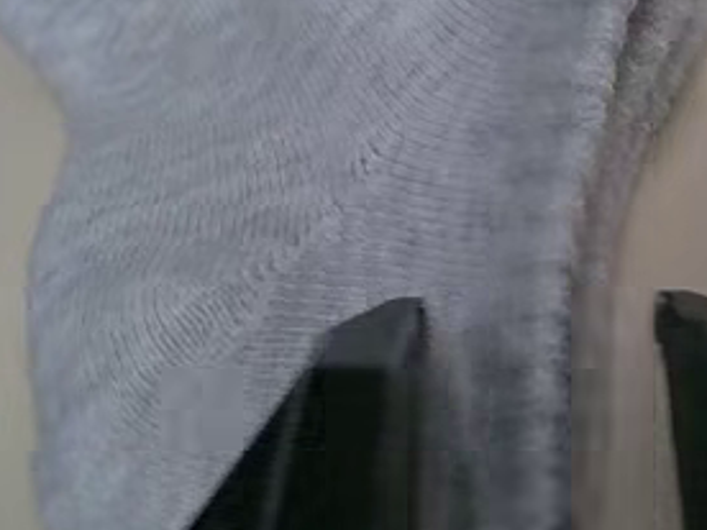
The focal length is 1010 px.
Q: For this image, determine the depth of the spot at pixel (x=206, y=211).
A: 13.4 cm.
Q: For the spot at pixel (x=139, y=431) and the spot at pixel (x=518, y=439), how much farther from the camera is the first?
A: 2.4 cm.
Q: So how far away from us is the spot at pixel (x=260, y=293) in this picture?
A: 12.2 cm.
Q: How far is the spot at pixel (x=206, y=211) from the spot at pixel (x=608, y=480)?
A: 6.5 cm.
Q: Estimate how far the spot at pixel (x=518, y=439) lies from the spot at pixel (x=260, y=293) in the physical scene.
A: 4.0 cm.
Q: Depth of the spot at pixel (x=490, y=267) from the viewer?
A: 10.5 cm.
Q: How far is the spot at pixel (x=608, y=480) from where the picture was taken?
A: 9.4 cm.
Q: Say the depth of the spot at pixel (x=162, y=444).
A: 11.8 cm.
